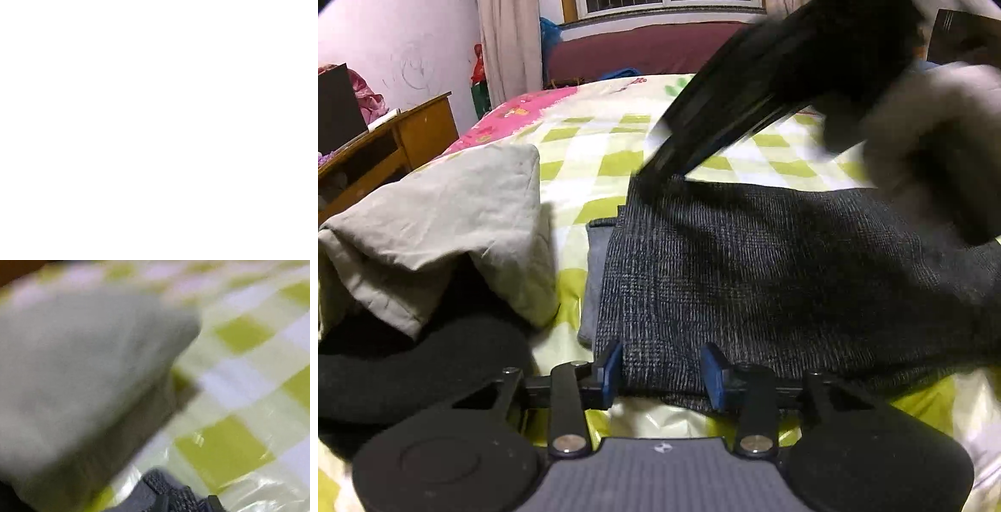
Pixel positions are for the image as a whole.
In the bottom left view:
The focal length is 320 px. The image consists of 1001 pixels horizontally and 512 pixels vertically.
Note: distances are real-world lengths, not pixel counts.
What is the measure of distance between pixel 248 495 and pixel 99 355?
5.36 inches

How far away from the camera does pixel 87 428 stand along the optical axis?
202 millimetres

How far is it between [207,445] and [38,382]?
128 mm

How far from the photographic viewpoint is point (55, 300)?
0.254 metres

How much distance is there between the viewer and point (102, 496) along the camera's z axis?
217mm

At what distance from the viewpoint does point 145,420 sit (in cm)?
25.2

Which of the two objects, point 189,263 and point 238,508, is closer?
point 238,508

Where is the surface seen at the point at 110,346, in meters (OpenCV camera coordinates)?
(-0.031, -0.027, 0.223)

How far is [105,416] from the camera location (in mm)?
211

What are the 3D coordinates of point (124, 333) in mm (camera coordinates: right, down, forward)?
(-22, -38, 228)

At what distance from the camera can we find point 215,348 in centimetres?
31.5

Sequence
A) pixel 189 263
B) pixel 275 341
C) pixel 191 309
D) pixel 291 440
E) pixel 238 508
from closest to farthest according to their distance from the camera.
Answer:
pixel 238 508 → pixel 291 440 → pixel 191 309 → pixel 275 341 → pixel 189 263

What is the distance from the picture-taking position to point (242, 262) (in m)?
0.523

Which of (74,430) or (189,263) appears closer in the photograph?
(74,430)

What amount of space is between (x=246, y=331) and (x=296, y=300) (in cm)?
8.2

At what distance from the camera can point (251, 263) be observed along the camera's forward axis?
1.667 ft

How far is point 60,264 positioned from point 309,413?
102.6cm
